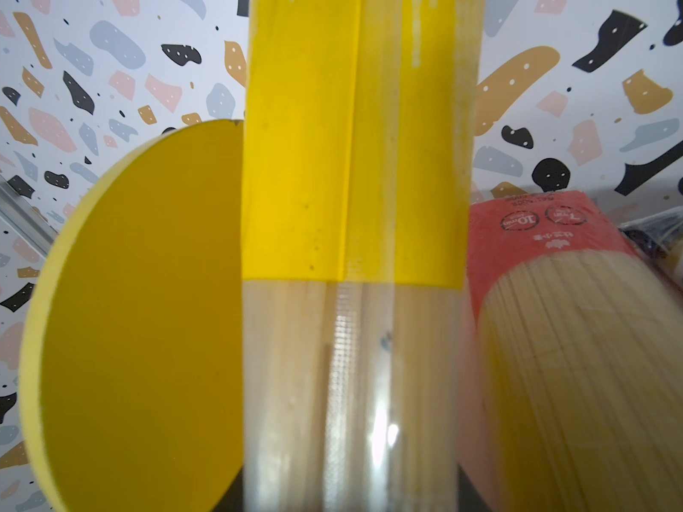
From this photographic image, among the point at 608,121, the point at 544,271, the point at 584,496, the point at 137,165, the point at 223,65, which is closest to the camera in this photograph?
the point at 584,496

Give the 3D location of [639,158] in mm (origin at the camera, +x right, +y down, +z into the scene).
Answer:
(255, -79, 237)

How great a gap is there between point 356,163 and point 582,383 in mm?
107

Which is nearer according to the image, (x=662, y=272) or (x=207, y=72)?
(x=662, y=272)

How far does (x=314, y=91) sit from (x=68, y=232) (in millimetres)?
84

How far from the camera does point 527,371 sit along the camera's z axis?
0.110 meters

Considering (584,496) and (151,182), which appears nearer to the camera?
(584,496)

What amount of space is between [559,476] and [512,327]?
0.053 m

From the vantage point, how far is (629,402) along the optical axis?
0.089 meters

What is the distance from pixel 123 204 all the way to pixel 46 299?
0.032 m

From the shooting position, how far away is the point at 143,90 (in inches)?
13.19

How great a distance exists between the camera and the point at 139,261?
0.098m

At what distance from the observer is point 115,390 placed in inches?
3.61

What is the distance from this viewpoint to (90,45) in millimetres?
321

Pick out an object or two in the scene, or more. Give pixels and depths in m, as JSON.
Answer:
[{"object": "red pack", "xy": [567, 319], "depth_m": 0.115}]

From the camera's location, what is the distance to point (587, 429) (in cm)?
8.8

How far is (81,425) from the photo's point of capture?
0.277 feet

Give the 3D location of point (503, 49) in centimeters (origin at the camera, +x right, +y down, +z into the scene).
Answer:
(13.0, -15.5, 22.4)
